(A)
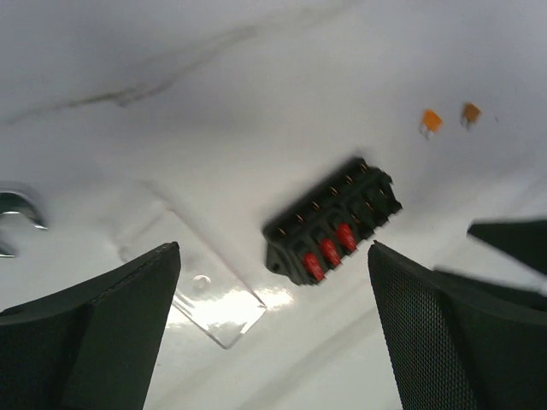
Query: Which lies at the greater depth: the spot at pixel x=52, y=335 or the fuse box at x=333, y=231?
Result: The fuse box at x=333, y=231.
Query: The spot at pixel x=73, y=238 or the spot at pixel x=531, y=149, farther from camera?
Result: The spot at pixel x=531, y=149.
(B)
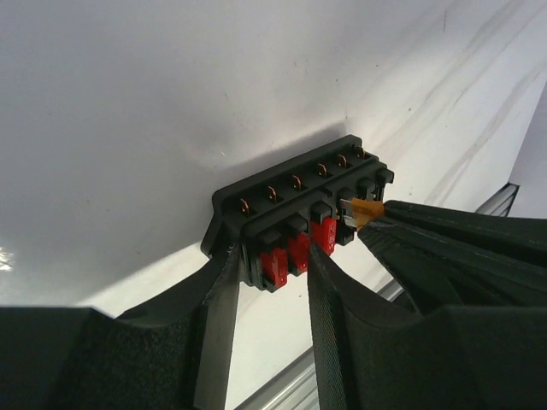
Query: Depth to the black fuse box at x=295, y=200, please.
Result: 154 millimeters.
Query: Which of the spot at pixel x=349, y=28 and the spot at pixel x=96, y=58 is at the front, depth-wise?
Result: The spot at pixel x=96, y=58.
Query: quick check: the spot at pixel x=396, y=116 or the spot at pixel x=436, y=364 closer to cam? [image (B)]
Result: The spot at pixel x=436, y=364.
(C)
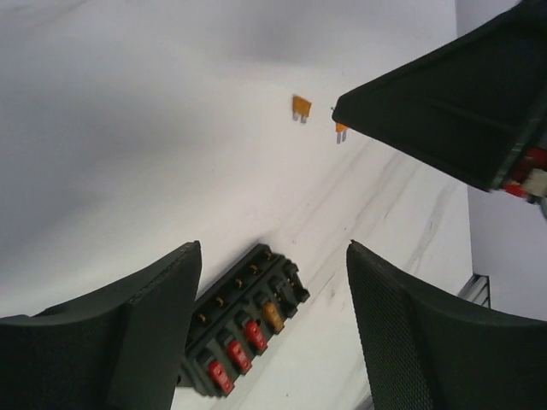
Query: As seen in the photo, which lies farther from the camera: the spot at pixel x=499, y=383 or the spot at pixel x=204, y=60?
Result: The spot at pixel x=204, y=60.
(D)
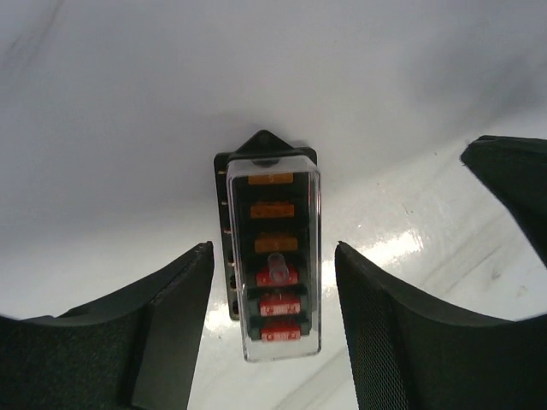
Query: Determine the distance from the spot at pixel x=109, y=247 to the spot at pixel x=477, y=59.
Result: 217 millimeters.
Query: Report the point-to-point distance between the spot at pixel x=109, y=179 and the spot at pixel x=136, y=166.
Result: 16 millimeters.
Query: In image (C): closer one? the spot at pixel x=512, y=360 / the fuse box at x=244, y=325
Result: The spot at pixel x=512, y=360.
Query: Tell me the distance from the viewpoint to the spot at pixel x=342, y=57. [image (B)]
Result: 166 millimeters.
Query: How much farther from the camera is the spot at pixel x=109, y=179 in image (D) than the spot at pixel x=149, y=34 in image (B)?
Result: 67 millimeters.
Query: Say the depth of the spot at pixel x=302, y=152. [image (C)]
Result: 280 millimeters.
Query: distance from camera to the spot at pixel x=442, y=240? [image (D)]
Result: 194 millimeters.
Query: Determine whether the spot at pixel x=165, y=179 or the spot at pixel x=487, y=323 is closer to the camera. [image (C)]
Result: The spot at pixel x=487, y=323.
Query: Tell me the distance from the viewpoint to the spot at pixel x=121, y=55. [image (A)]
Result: 172 millimeters.
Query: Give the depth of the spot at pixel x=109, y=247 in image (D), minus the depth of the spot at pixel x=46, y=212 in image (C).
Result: 25 millimeters.
